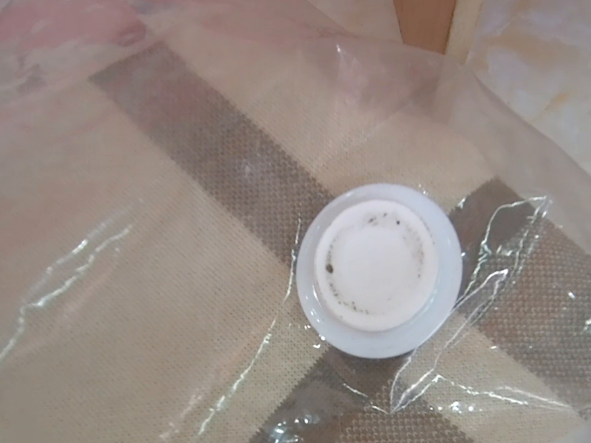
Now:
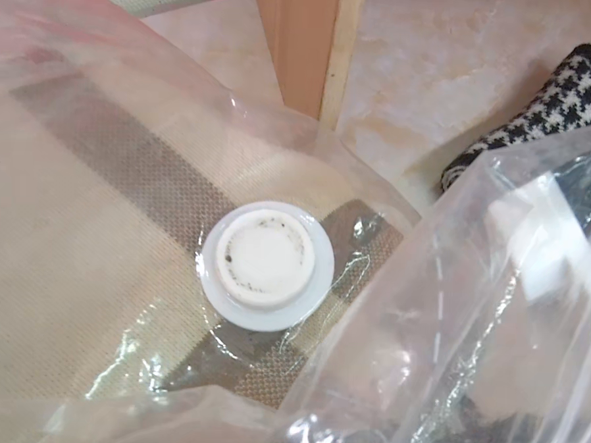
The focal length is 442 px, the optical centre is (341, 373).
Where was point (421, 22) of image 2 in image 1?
out of view
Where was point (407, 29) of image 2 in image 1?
out of view
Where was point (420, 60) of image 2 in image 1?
out of view
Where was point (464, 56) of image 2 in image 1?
out of view
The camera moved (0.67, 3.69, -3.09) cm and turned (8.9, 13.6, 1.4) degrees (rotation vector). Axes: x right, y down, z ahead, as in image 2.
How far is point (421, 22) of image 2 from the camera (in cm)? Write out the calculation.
Match in image 1: out of view, so can't triangulate
Estimated depth ≈ 42.1 cm
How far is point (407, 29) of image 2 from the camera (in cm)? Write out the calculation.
Match in image 1: out of view, so can't triangulate
Estimated depth ≈ 41.4 cm
